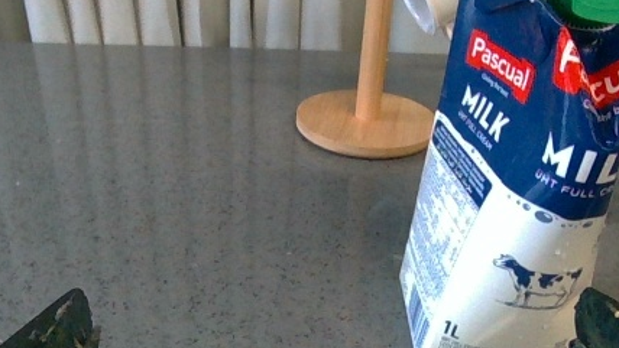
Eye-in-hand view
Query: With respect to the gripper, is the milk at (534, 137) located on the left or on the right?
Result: right
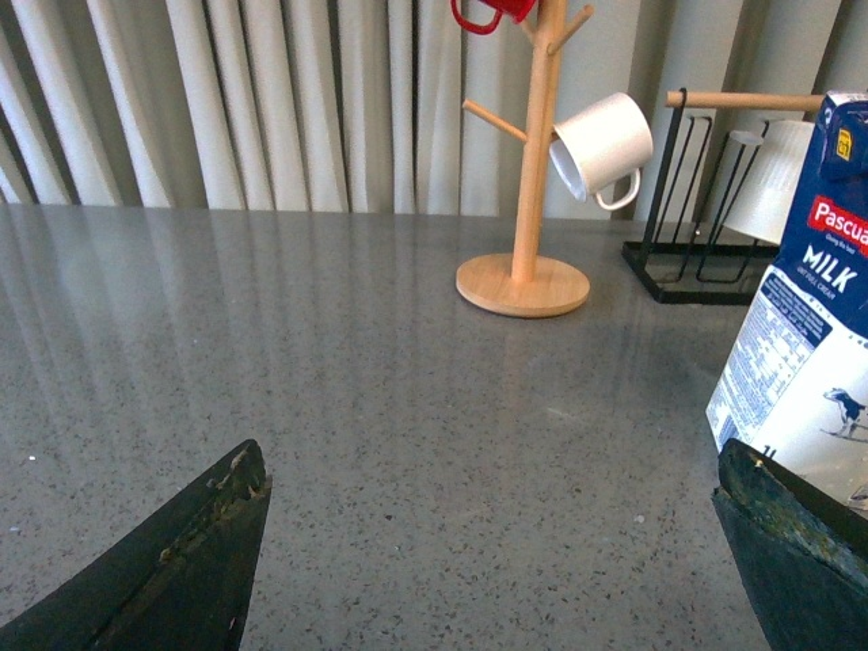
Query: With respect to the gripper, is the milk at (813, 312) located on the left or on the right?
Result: right
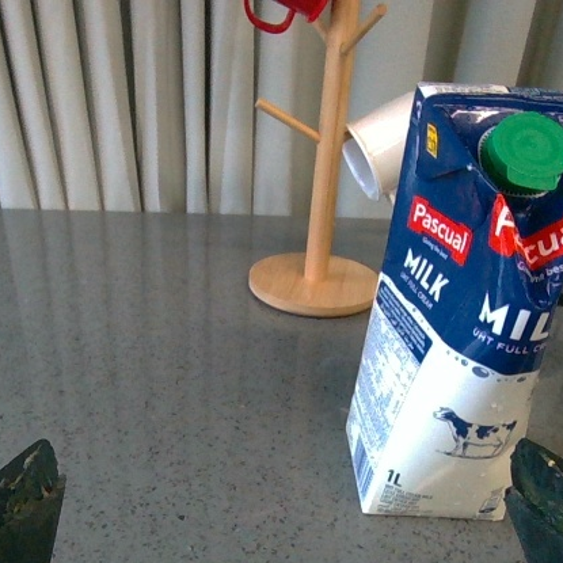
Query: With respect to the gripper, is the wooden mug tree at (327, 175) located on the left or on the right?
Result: right
